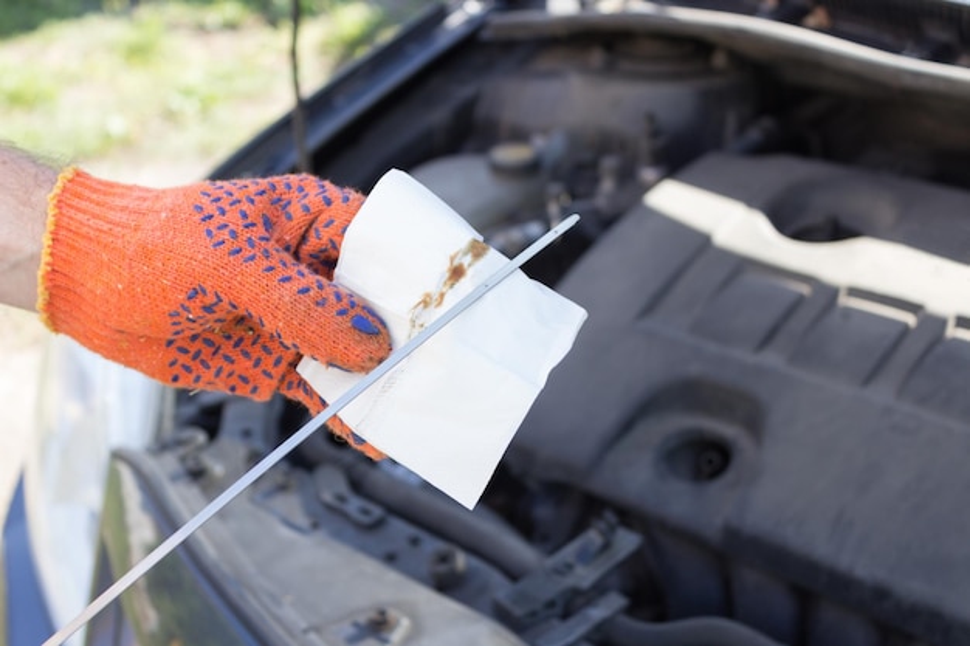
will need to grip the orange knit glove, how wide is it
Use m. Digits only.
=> 0.114
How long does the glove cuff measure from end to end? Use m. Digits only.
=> 0.087
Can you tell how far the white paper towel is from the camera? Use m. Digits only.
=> 0.851
